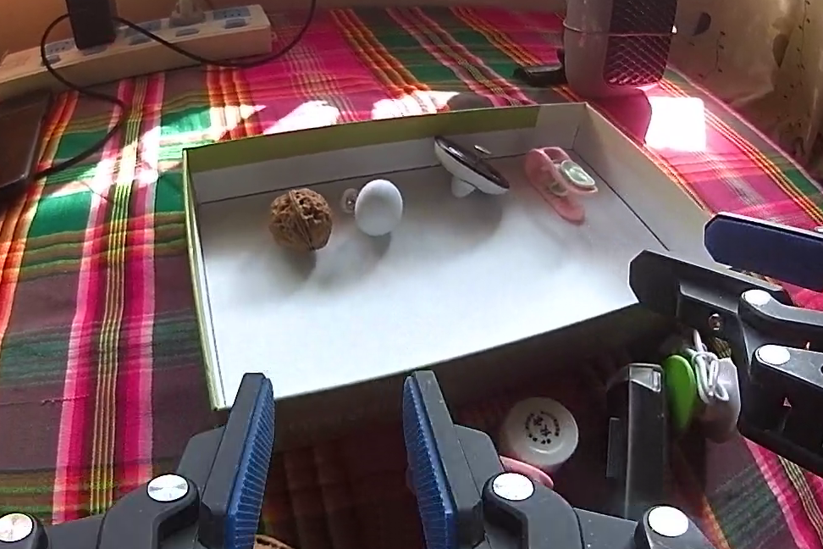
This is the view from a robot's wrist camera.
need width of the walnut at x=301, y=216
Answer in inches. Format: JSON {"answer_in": 1.1}
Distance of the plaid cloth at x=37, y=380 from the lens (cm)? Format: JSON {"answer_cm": 18.9}
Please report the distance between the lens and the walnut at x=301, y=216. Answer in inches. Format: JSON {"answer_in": 8.9}
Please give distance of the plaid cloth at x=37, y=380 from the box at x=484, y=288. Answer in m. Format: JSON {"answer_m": 0.199}
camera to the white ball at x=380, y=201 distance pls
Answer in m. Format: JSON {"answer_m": 0.237}
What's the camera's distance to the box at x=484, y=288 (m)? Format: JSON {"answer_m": 0.227}
